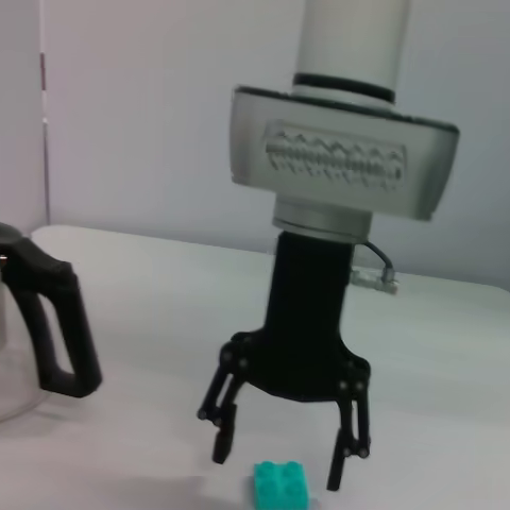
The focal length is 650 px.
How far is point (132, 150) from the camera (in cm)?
79.4
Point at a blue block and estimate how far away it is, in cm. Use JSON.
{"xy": [281, 488], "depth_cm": 39.9}
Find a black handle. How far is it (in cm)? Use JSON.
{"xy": [31, 273], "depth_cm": 40.6}
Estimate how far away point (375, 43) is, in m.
0.32
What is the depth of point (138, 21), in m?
0.74
